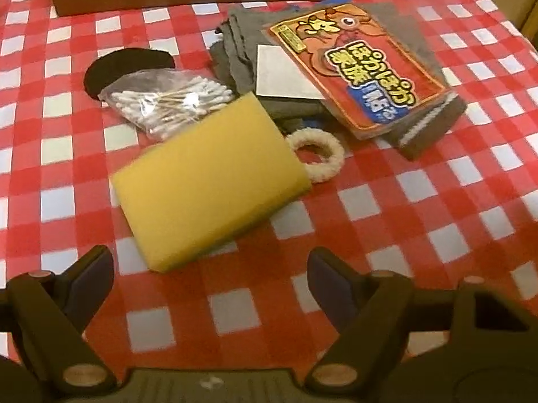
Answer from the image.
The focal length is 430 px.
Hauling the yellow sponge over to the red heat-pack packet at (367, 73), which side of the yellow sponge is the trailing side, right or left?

left

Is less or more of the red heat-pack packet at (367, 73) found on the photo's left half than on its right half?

less

